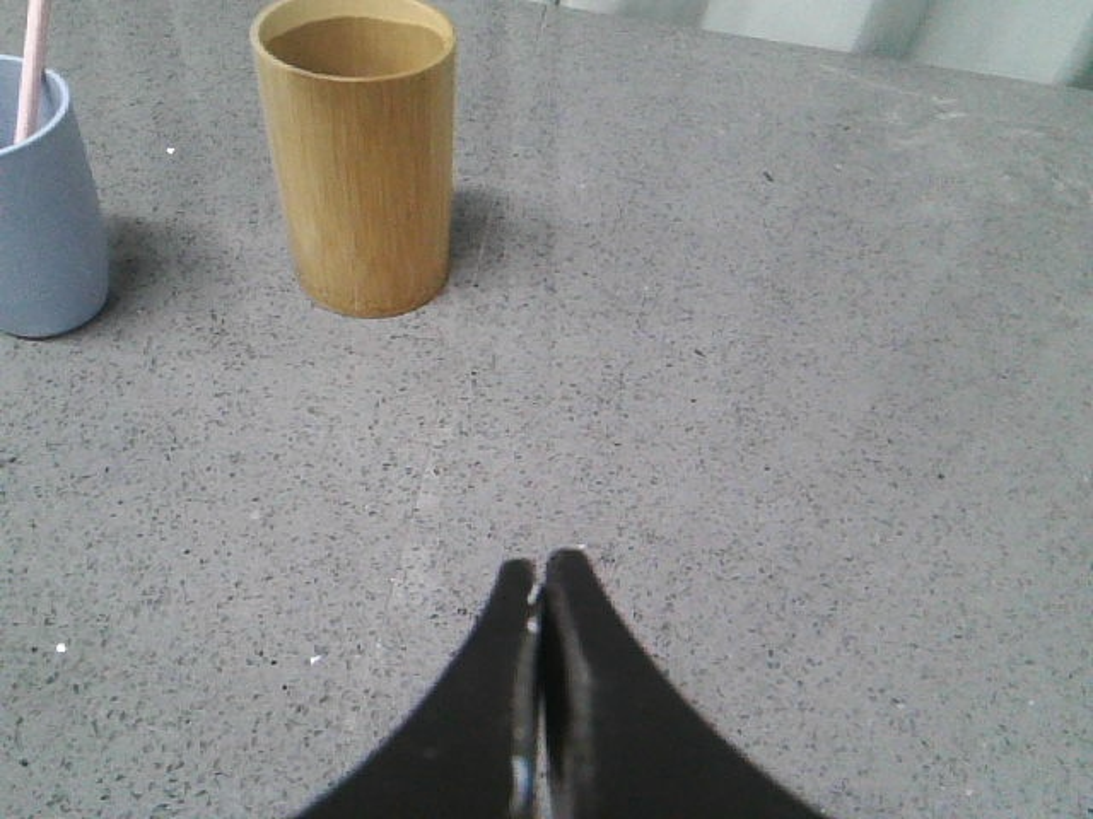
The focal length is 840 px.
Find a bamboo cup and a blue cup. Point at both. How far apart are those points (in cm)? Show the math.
Bamboo cup: at (397, 110), depth ≈ 34.5 cm
Blue cup: at (55, 272), depth ≈ 36.2 cm
Gap in the image plane ≈ 16.2 cm
Depth gap = 36.2 - 34.5 = 1.7 cm
Straight-line distance = √(gap in the image plane² + depth gap²) = √(16.2² + 1.7²) = 16.3 cm
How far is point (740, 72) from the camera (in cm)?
62.3
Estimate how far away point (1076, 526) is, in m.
0.38
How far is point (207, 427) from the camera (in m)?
0.37
